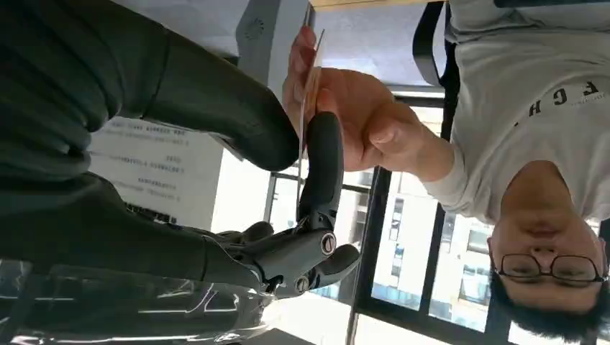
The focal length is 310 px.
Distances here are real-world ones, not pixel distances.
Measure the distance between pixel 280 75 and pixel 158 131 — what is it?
2.478 m

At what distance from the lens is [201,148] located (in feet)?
9.980

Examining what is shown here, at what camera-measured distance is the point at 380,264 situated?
10.271ft

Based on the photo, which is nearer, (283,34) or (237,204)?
(283,34)

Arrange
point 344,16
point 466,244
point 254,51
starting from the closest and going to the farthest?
point 254,51 → point 344,16 → point 466,244

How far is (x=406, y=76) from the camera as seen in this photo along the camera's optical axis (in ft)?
9.262

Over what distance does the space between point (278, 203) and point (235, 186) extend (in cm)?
77.8

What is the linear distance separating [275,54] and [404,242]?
8.000 feet

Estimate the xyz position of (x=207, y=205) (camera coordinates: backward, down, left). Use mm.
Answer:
(-2920, 287, 920)

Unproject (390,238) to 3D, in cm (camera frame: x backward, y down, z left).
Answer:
(-313.1, 64.1, -85.9)

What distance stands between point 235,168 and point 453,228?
2.141 m

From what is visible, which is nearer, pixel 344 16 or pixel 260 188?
pixel 344 16

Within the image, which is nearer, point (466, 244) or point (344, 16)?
point (344, 16)

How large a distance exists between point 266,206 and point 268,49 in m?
2.715

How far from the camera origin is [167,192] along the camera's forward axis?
10.176 feet

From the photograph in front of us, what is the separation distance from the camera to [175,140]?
10.402ft

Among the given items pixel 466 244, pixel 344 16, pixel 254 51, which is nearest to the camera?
pixel 254 51

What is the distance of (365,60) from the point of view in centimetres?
261.1

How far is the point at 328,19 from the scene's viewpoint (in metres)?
2.067

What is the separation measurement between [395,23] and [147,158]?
2.703m

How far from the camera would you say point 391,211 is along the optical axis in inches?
124.35

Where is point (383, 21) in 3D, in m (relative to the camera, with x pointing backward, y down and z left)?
(-1.971, -0.979, -0.498)

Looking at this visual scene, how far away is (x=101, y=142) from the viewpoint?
3.551m
